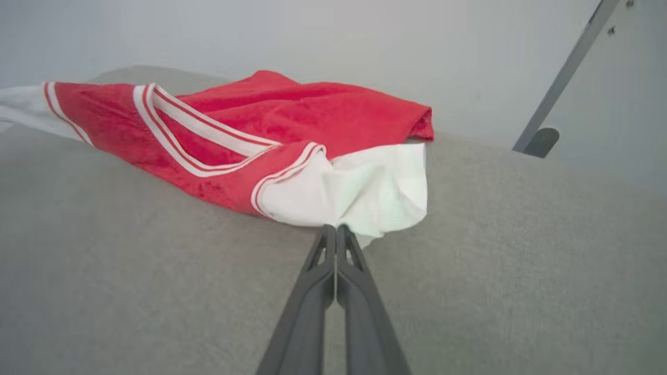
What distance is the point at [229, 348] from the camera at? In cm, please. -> 17.8 centimeters.
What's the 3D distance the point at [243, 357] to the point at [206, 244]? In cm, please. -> 9.8 centimeters.
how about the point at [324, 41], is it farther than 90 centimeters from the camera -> Nope.
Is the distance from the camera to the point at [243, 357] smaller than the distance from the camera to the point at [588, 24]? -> Yep.
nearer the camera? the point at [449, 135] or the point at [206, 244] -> The point at [206, 244].
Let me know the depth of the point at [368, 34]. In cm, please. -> 49.1 centimeters.
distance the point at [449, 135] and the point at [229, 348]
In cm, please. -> 32.8 centimeters.
